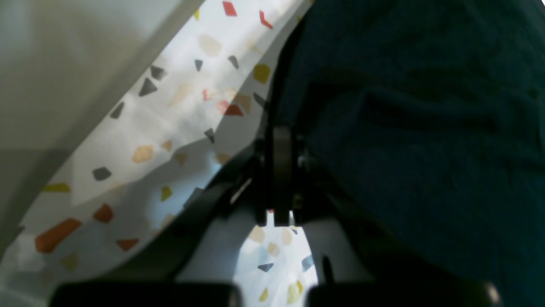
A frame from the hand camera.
(1) Depth reading at point x=81, y=199, in millimeters?
Solution: Depth: 111 mm.
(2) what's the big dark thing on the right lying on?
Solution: it's lying on a white surface with colourful specks.
(3) the depth at the spot at x=179, y=111, in millimeters?
Solution: Around 129 mm.
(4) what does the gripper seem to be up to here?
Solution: handling a piece of cloth
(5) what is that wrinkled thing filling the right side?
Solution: a piece of dark fabric
(6) Can you estimate how far the spot at x=179, y=111 is from point x=230, y=103, in millimeters?
Solution: Around 29 mm.
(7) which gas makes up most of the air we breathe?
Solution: nitrogen
